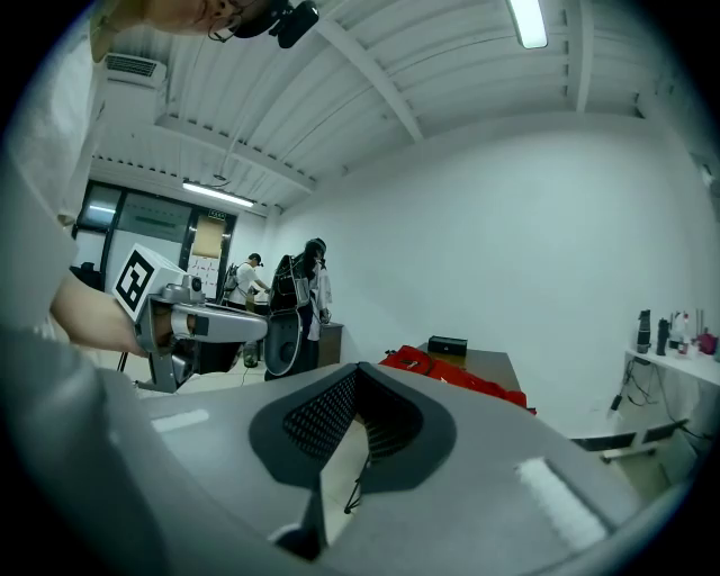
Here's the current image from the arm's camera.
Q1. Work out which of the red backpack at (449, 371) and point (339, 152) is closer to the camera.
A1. The red backpack at (449, 371).

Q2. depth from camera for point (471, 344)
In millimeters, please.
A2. 1019 mm.

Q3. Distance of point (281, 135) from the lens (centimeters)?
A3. 171.2 cm.

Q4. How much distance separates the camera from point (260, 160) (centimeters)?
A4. 203.3 cm.

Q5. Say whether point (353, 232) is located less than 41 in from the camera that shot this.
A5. Nope.

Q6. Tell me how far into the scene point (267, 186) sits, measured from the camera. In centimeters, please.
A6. 292.4 cm.

